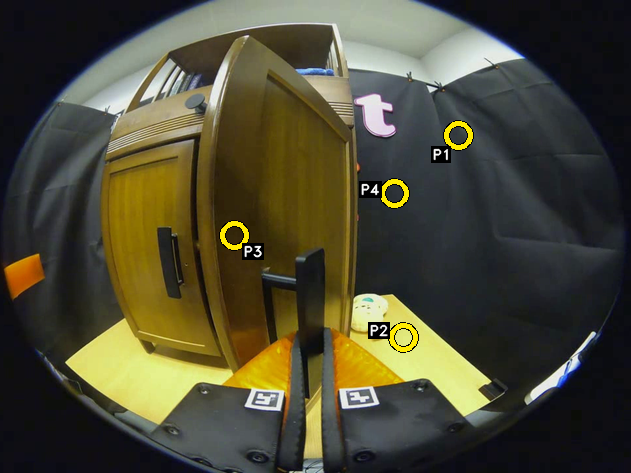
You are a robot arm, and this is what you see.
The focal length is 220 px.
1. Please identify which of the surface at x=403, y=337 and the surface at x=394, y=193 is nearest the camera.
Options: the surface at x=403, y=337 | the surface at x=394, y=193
the surface at x=403, y=337
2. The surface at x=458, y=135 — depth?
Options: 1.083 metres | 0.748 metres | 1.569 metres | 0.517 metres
0.748 metres
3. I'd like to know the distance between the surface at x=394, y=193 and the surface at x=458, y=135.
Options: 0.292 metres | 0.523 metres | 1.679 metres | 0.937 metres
0.523 metres
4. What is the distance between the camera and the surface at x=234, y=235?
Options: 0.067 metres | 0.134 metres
0.134 metres
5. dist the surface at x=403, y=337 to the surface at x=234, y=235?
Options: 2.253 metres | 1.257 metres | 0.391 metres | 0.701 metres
0.701 metres
